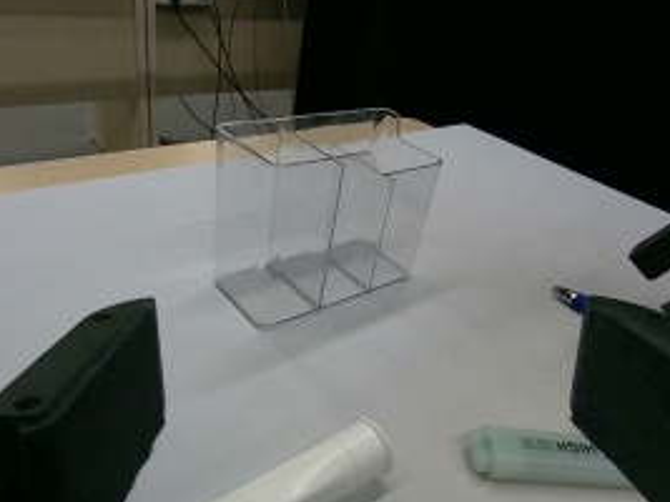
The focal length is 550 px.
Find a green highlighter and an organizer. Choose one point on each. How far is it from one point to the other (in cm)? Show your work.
Green highlighter: pixel (515, 455), depth ≈ 24.5 cm
Organizer: pixel (324, 179), depth ≈ 27.8 cm
Offset in the image plane ≈ 15.7 cm
Depth offset = 27.8 - 24.5 = 3.3 cm
Total distance = √(offset in the image plane² + depth offset²) = √(15.7² + 3.3²) = 16.0 cm
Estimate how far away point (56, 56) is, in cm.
146.1
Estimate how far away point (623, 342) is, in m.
0.084
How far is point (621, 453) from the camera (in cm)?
8.6
